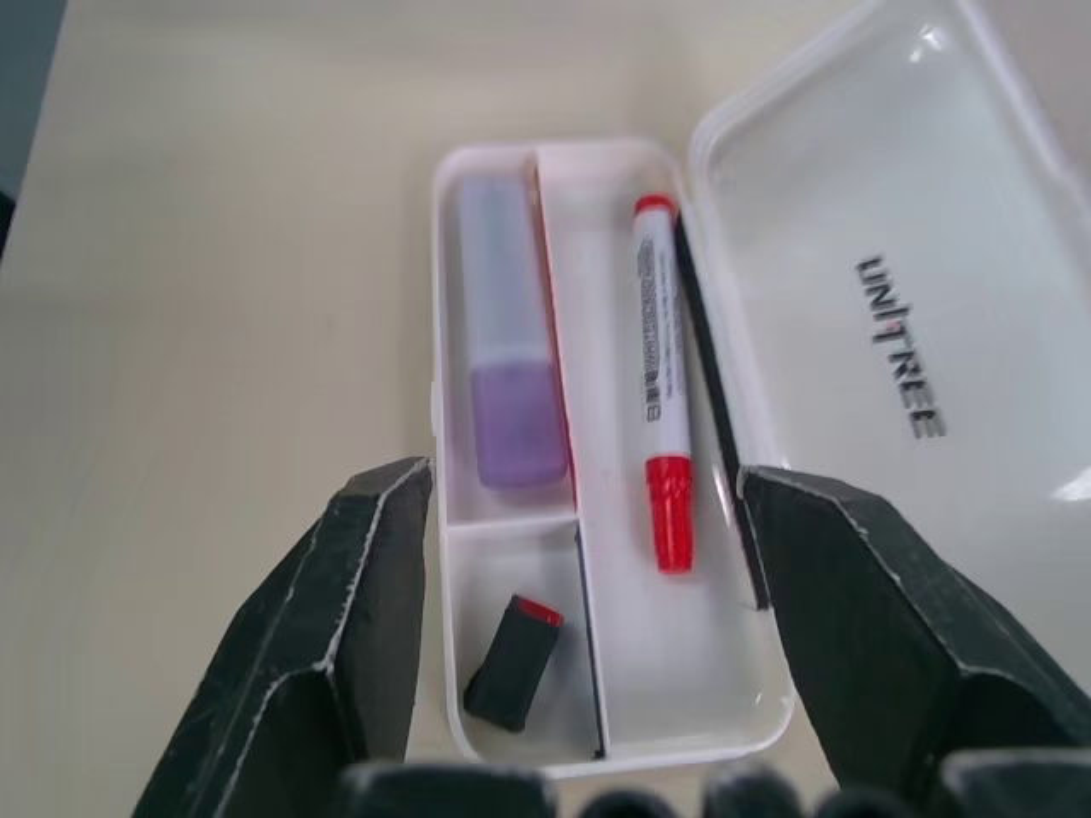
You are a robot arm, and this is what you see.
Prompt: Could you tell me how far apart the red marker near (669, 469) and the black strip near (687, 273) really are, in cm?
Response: 7.0 centimetres

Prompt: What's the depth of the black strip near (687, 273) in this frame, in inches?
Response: 8.9 inches

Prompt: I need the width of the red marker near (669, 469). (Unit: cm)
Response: 1.3 centimetres

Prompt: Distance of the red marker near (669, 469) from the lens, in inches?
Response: 7.8 inches

